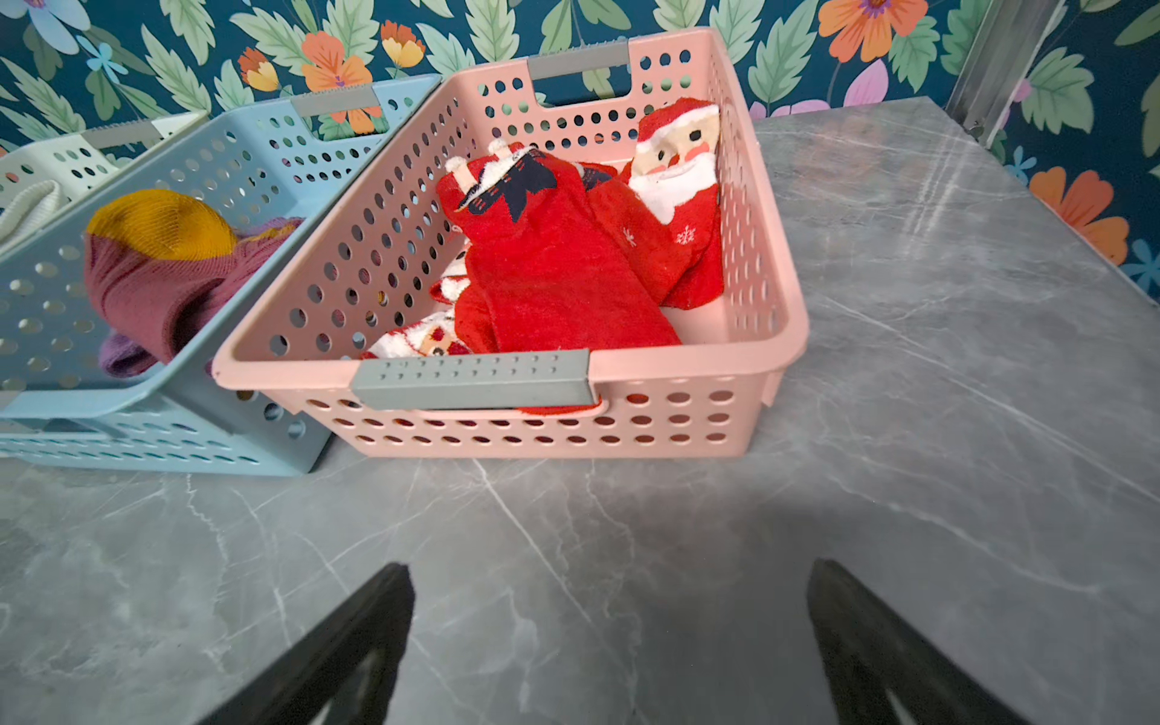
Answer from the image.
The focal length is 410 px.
### Is the pink basket at (x=683, y=399) more than 3 inches in width?
yes

### the depth at the blue basket at (x=154, y=421) in inches? Tell me briefly.
Roughly 6.6 inches from the viewpoint.

### Depth reading at the pink basket at (x=683, y=399) in inches? Tell me briefly.
5.8 inches.

### Between the blue basket at (x=154, y=421) and the pink basket at (x=683, y=399), what's the distance in inches? Tell me briefly.
roughly 8.5 inches

